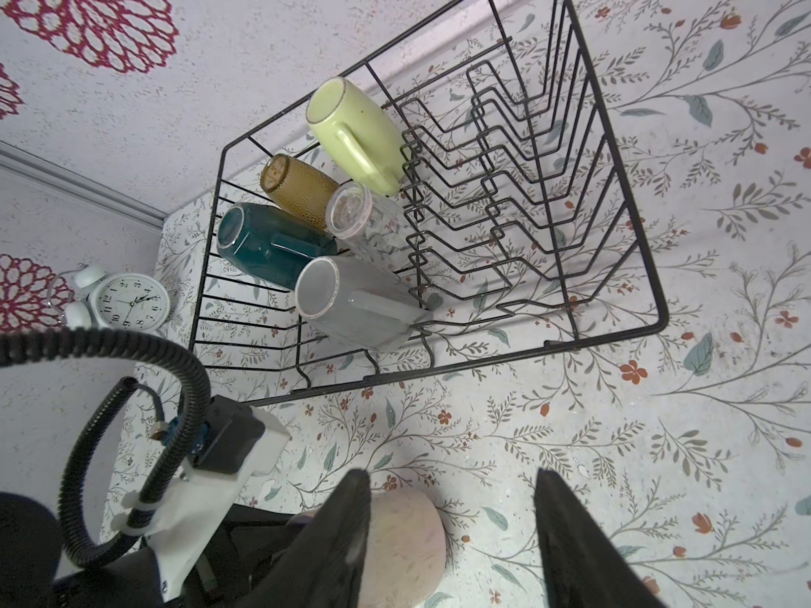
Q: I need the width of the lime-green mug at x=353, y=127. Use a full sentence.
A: To grasp the lime-green mug at x=353, y=127, the gripper must open about 2.9 in.
